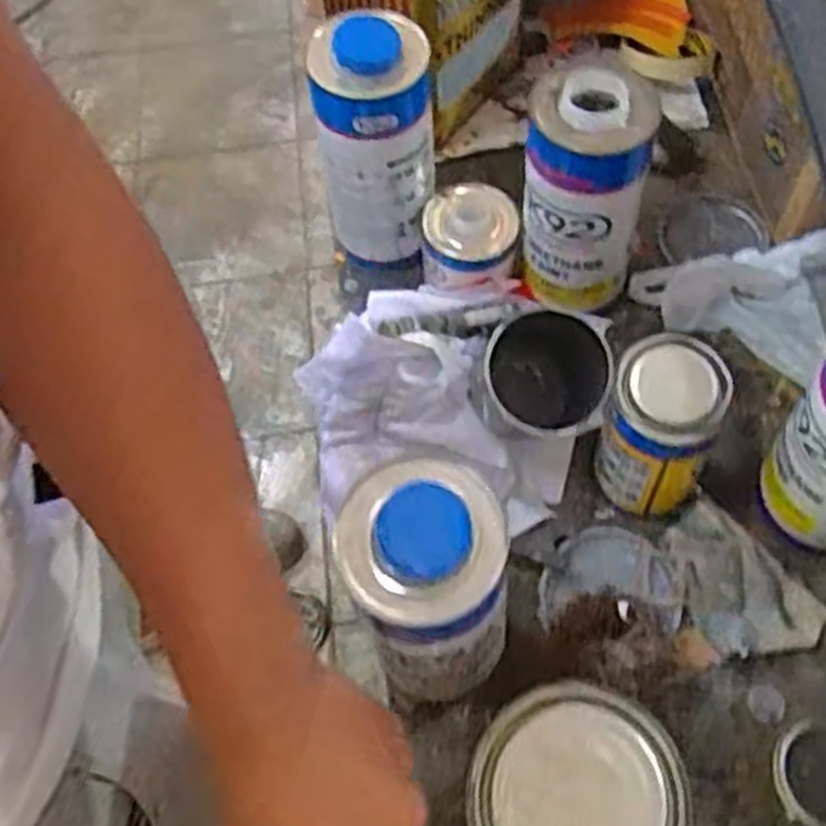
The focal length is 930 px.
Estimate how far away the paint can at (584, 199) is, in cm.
66.0
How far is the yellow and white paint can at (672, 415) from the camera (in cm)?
60.0
